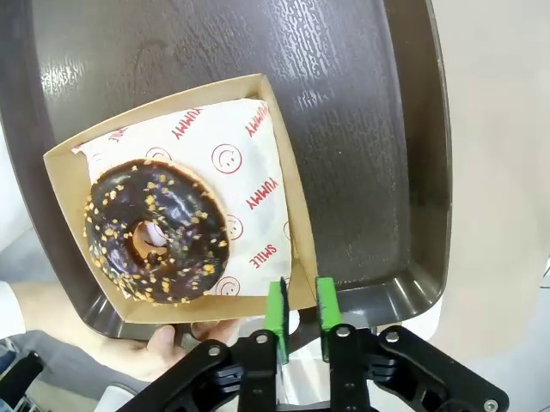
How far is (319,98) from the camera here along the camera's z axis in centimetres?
19.5

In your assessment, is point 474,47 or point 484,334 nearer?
point 474,47

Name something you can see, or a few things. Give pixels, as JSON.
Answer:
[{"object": "dark tray", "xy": [369, 129]}]

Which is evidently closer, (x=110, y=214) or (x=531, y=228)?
(x=110, y=214)

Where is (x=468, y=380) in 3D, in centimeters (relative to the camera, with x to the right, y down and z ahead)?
(5.8, 5.1, 7.0)

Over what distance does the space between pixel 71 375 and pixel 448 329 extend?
3.451m

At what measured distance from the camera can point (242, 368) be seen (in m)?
0.091

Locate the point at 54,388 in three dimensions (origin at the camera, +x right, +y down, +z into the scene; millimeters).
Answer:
(-2731, 2227, 2721)

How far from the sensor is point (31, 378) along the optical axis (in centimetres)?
230.8

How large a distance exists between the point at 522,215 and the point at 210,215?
19.03 inches

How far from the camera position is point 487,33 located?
29.4 cm

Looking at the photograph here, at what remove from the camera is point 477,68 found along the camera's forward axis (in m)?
0.317

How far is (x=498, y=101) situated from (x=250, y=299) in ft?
1.323

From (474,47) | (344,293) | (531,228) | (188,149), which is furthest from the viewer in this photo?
(531,228)

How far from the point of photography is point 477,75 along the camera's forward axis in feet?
1.053

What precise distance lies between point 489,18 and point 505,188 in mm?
247

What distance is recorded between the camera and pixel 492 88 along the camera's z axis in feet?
1.062

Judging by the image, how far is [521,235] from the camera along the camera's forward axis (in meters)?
0.399
